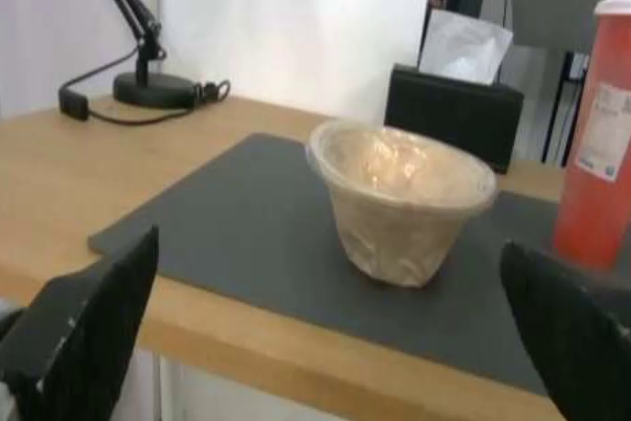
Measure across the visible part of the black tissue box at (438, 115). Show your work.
True span ≈ 19.6 cm
Endpoints: (386, 104), (516, 132)
Span in the image = √((516 − 386)² + (132 − 104)²) = 133 px
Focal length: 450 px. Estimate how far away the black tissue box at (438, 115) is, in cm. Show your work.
Distance = focal length × true span ÷ span in the image = 450 × 19.6 ÷ 133 = 66.3 cm
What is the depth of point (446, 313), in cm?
32.7
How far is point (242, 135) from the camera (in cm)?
66.0
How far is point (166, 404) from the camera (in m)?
1.131
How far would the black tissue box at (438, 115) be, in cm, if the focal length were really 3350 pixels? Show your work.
Distance = focal length × true span ÷ span in the image = 3350 × 19.6 ÷ 133 = 493.7 cm
